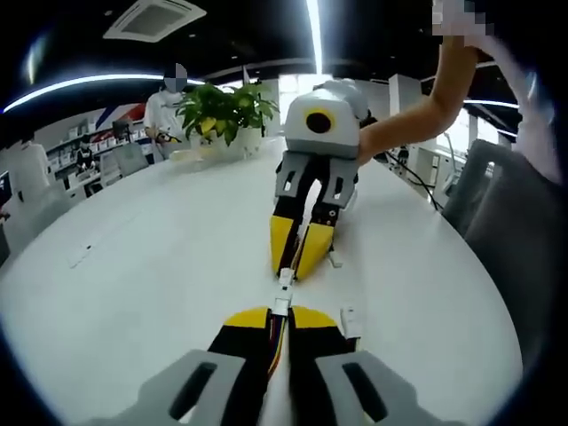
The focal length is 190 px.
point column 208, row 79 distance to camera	4437 mm.
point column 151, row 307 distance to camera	121 mm.
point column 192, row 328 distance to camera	110 mm.
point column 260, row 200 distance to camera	311 mm.
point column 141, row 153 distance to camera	1876 mm.
